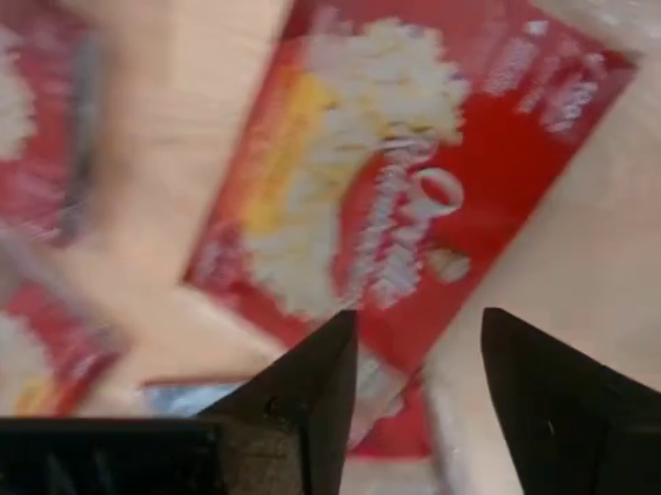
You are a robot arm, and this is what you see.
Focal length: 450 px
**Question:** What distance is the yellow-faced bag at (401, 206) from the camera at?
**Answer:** 15.2 centimetres

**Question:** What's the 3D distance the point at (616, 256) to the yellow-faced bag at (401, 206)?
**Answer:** 7.5 centimetres

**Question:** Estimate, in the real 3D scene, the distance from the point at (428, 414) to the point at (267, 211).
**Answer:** 10.7 centimetres

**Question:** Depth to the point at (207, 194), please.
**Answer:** 19.8 centimetres

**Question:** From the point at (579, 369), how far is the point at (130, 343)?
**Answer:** 23.6 centimetres

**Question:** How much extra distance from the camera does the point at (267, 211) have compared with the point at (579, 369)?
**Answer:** 10.7 centimetres

